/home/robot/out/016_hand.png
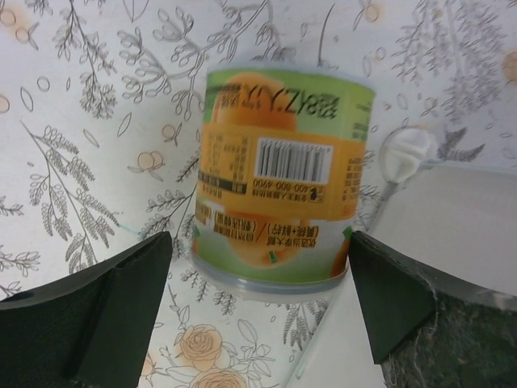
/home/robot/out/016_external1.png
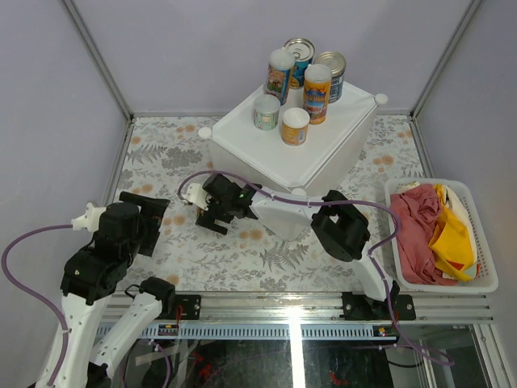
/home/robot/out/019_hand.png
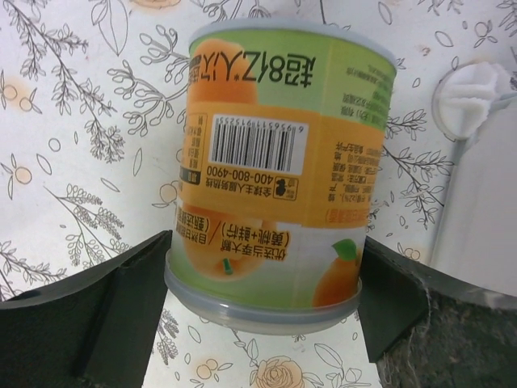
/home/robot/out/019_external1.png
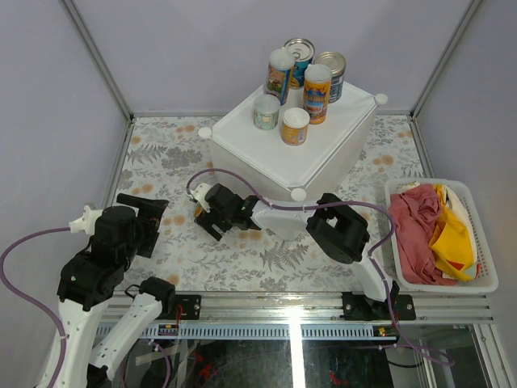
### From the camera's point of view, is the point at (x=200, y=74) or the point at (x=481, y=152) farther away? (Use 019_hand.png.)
the point at (x=481, y=152)

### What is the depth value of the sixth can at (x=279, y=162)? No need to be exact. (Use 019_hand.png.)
8cm

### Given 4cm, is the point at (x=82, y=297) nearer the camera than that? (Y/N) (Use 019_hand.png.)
N

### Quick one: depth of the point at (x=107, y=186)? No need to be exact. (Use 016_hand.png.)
17cm

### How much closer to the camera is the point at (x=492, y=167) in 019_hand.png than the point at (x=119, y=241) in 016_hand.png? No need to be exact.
5cm

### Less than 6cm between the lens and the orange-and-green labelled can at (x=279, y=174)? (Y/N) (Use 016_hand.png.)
N

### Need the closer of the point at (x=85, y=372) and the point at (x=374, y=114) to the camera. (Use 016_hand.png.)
the point at (x=85, y=372)

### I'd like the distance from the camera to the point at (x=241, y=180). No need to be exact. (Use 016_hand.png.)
11cm

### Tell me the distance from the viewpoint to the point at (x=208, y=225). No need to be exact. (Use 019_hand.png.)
9cm

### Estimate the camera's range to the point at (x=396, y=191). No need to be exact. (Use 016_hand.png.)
19cm

